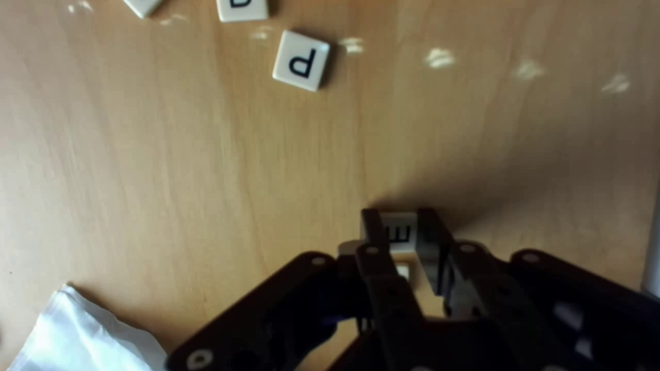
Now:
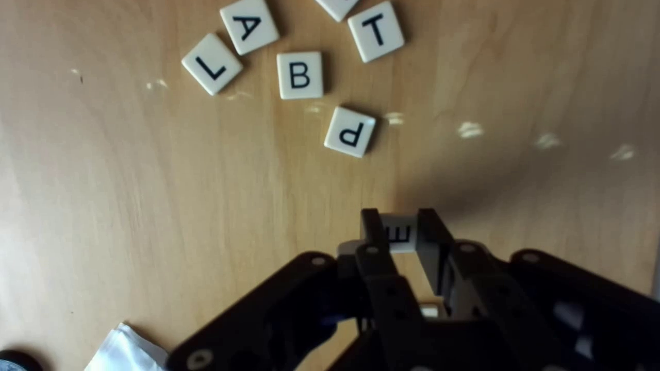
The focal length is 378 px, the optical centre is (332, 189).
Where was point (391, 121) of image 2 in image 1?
[348, 49]
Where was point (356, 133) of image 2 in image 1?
[307, 61]
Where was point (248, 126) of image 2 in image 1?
[187, 56]
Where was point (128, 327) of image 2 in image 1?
[72, 289]
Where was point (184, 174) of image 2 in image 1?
[119, 114]
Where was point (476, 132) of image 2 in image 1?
[447, 61]
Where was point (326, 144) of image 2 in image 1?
[274, 76]
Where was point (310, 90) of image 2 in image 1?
[252, 11]
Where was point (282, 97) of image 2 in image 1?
[222, 19]
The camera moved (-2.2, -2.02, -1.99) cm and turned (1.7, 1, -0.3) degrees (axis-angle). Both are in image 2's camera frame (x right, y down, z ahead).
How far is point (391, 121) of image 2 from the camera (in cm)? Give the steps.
Same point in image 1: (348, 49)
Lens distortion: small
Without the rotation = (348, 49) rotated by (-1.7, -1, 0.3) degrees = (342, 62)
Shift in y = 62 − 121 = -59 px
Pixels from centre = 62 − 189 = -127 px
Depth = (focal length × move down − pixels from centre × move ahead) ÷ shift = (378 × (-2.02) − (-127) × (-1.99)) ÷ (-59) = (-763.56 − 252.73) ÷ (-59) = -1016.29 ÷ (-59) = 17.2 cm
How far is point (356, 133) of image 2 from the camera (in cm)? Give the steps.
Same point in image 1: (307, 61)
Lens distortion: small
Without the rotation = (307, 61) rotated by (-1.7, -1, 0.3) degrees = (301, 73)
Shift in y = 73 − 133 = -60 px
Pixels from centre = 73 − 189 = -116 px
Depth = (focal length × move down − pixels from centre × move ahead) ÷ shift = (378 × (-2.02) − (-116) × (-1.99)) ÷ (-60) = (-763.56 − 230.84) ÷ (-60) = -994.4 ÷ (-60) = 16.6 cm
